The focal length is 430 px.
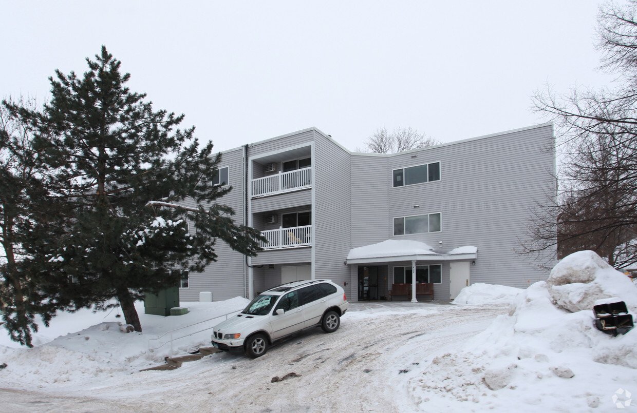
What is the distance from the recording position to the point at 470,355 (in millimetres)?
7070

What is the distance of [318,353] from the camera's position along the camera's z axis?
1009cm

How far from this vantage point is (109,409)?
7.59 m

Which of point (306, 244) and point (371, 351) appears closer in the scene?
point (371, 351)

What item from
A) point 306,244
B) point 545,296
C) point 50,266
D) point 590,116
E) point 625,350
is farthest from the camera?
point 306,244

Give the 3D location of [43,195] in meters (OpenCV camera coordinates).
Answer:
(-8.11, -0.32, 12.69)

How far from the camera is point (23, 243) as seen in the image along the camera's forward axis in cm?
1117

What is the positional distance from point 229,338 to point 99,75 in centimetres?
888

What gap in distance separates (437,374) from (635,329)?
2.91 m

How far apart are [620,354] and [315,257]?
14501 mm

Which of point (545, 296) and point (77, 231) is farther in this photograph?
point (77, 231)

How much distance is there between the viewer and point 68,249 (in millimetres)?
11258

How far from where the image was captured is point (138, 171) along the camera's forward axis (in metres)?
13.9

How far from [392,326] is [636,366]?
23.4 ft

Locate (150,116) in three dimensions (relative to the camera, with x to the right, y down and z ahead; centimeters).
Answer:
(-546, -293, 1398)

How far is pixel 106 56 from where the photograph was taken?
43.9 ft

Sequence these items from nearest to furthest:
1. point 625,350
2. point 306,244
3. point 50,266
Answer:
point 625,350 → point 50,266 → point 306,244

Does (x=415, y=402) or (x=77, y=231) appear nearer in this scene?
(x=415, y=402)

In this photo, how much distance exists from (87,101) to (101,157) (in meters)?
1.71

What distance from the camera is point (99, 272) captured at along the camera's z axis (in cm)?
1193

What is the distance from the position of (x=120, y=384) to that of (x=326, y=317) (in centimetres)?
539

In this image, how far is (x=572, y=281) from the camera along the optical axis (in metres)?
7.78

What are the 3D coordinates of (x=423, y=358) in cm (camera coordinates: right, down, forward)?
(209, 303, 855)
